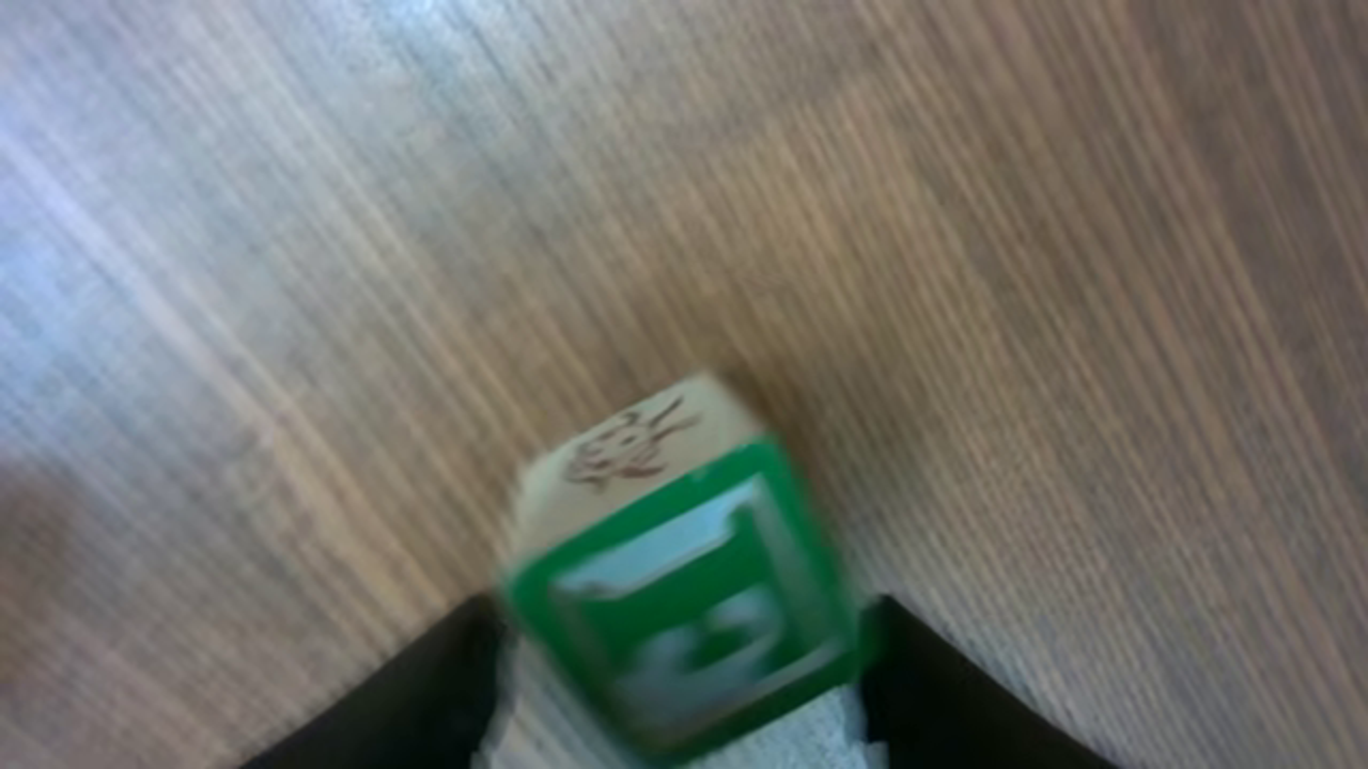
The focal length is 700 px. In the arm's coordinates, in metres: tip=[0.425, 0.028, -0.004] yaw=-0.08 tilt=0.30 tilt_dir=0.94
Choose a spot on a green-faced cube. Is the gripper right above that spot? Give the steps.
Green-faced cube: at (676, 597)
Going straight down, the gripper lands at: (678, 631)
Offset right in the image ≈ -0.003 m
Offset up in the image ≈ 0.016 m
Image right, in the arm's axes = (cos(yaw), sin(yaw)) = (cos(-0.08), sin(-0.08)) = (0.997, -0.080)
Image up, in the arm's axes = (-sin(yaw), cos(yaw)) = (0.080, 0.997)
Move = offset right × image right + offset up × image up = -0.003 × (0.997, -0.080) + 0.016 × (0.080, 0.997) = (-0.002, 0.016) m
Goal = tip + move = (0.425, 0.028) + (-0.002, 0.016) = (0.423, 0.044) m
Distance to move = √((-0.002)² + 0.016²) = 0.016 m
Lined up (within 0.02 m)? 0.016 < 0.02, so yes
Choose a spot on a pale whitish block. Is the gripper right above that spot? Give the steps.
Pale whitish block: at (691, 424)
Going straight down, the gripper lands at: (678, 631)
Offset right in the image ≈ 0.001 m
Offset up in the image ≈ 0.031 m
Image right, in the arm's axes = (cos(yaw), sin(yaw)) = (cos(-0.08), sin(-0.08)) = (0.997, -0.080)
Image up, in the arm's axes = (-sin(yaw), cos(yaw)) = (0.080, 0.997)
Move = offset right × image right + offset up × image up = 0.001 × (0.997, -0.080) + 0.031 × (0.080, 0.997) = (0.003, 0.031) m
Goal = tip + move = (0.425, 0.028) + (0.003, 0.031) = (0.428, 0.059) m
Distance to move = √(0.003² + 0.031²) = 0.031 m
Lined up (within 0.02 m)? 0.031 ≥ 0.02, so no
